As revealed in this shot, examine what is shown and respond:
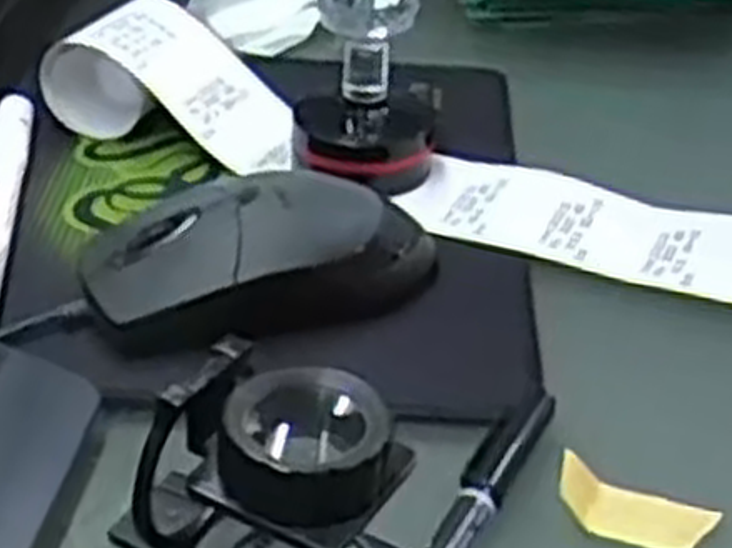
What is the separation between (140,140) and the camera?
20.28 inches

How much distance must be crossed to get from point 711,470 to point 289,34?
0.317 metres

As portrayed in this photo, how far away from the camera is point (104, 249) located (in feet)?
1.351

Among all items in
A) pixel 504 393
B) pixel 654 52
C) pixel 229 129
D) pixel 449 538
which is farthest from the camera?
pixel 654 52

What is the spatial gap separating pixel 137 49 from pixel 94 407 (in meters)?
0.182

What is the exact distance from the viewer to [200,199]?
1.358 ft

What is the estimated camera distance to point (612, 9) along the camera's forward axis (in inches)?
25.09

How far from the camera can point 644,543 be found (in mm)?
343

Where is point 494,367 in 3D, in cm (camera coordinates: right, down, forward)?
(3.9, 2.8, 40.2)

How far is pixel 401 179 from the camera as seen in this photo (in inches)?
19.07

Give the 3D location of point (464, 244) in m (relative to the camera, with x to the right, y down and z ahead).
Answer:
(0.034, -0.010, 0.463)

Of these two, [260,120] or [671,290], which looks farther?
[260,120]

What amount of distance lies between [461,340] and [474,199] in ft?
0.297

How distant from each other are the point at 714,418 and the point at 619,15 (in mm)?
297

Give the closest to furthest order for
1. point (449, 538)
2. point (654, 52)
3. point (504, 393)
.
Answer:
point (449, 538)
point (504, 393)
point (654, 52)

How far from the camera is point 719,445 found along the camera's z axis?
385 millimetres

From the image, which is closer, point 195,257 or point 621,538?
point 621,538

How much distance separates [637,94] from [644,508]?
0.311 meters

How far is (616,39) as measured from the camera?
2.099ft

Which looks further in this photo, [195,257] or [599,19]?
[599,19]

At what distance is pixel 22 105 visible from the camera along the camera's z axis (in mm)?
516

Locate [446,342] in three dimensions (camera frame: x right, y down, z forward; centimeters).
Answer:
(2.5, 2.1, 41.1)

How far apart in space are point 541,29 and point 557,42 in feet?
0.034
